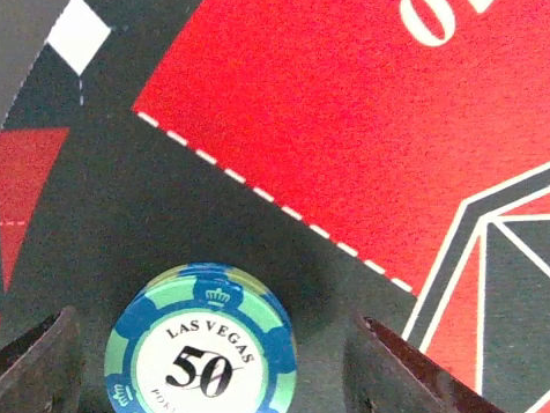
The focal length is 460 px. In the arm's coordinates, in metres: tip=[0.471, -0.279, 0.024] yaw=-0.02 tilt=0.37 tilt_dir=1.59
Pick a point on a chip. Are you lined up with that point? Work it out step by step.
Chip: pixel (200, 363)
Spot straight below the gripper: (213, 339)
Gap right in the picture ~ -0.002 m
Gap up in the picture ~ -0.004 m
Picture right, in the arm's axes = (cos(yaw), sin(yaw)) = (cos(-0.02), sin(-0.02)) = (1.000, -0.020)
Picture up, in the arm's axes = (-sin(yaw), cos(yaw)) = (0.020, 1.000)
Move = gap right * picture right + gap up * picture up = -0.002 * (1.000, -0.020) + (-0.004) * (0.020, 1.000) = (-0.002, -0.004) m
Goal = tip + move = (0.471, -0.279) + (-0.002, -0.004) = (0.469, -0.283) m
Distance to move = sqrt((-0.002)**2 + (-0.004)**2) = 0.004 m
Lined up (within 0.02 m)? 0.004 < 0.02, so yes
